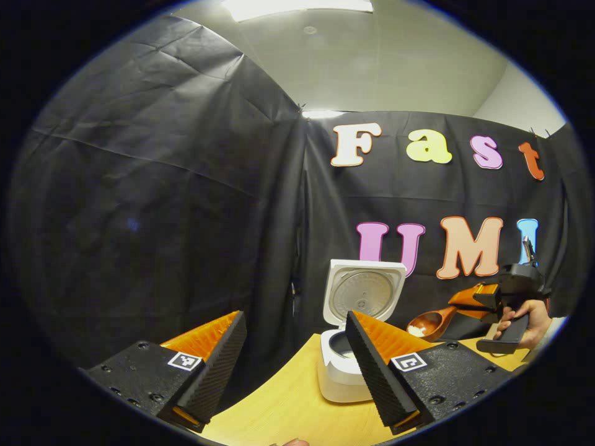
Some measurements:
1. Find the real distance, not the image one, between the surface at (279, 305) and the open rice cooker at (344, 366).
0.574 m
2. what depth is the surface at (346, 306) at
0.507 m
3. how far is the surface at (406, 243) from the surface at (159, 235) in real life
0.887 m
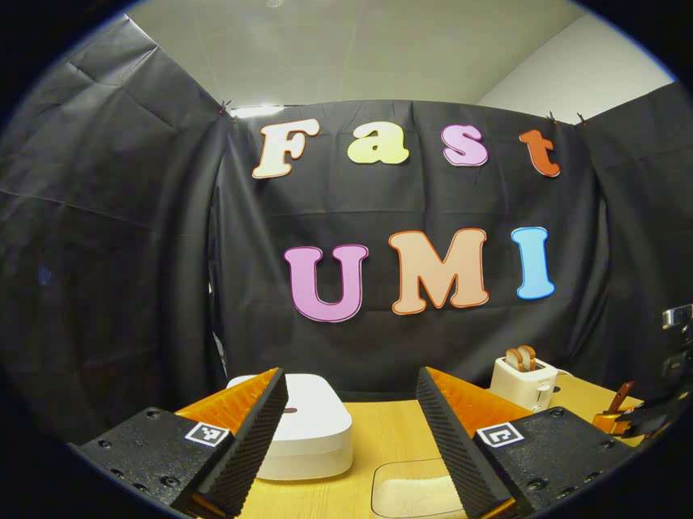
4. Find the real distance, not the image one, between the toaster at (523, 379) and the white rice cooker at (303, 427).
0.503 m
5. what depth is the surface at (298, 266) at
0.910 m
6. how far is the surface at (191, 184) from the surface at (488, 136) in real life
1.220 m
